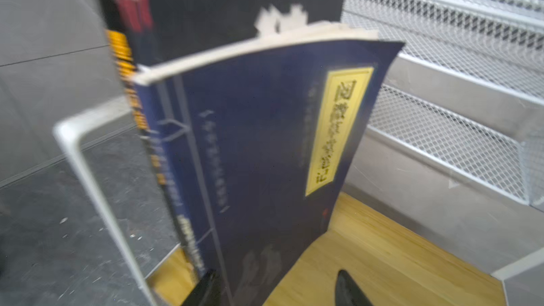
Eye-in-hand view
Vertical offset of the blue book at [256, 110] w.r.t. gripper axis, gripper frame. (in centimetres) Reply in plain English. The TCP, moving up or down in the tool frame to center on the blue book at [256, 110], needs to go 5.7 cm up.
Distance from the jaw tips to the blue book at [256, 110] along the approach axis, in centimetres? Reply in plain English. Ignoring sideways offset, the blue book at [256, 110] is ahead of the fingertips along the gripper's pointing direction by 3.6 cm.
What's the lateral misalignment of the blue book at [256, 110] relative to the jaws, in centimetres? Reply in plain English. Taken left-right from the claw, the blue book at [256, 110] is located 0.8 cm left.
